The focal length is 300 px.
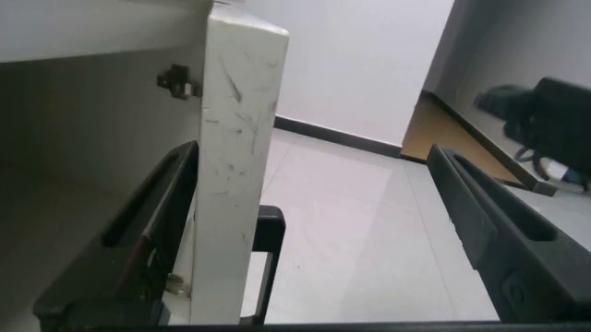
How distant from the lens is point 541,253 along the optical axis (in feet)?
0.232

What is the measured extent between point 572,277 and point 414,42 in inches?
71.30

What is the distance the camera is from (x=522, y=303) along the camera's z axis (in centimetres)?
7.4

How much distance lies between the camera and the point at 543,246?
0.073m

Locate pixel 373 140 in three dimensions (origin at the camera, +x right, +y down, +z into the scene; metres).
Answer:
(0.435, -0.167, 1.687)

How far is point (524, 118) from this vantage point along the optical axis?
0.202 m

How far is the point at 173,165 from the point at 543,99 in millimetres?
229

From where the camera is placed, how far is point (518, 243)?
0.245 feet

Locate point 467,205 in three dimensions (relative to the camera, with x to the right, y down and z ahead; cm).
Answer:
(5.5, 1.1, 9.6)

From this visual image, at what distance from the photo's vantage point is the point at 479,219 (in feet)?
0.291

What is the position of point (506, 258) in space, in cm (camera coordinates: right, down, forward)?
(5.5, 2.3, 7.9)

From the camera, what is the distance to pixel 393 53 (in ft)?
5.329

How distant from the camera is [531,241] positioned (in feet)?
0.245

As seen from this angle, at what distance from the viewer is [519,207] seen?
86 millimetres

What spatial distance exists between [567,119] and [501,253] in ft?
0.549
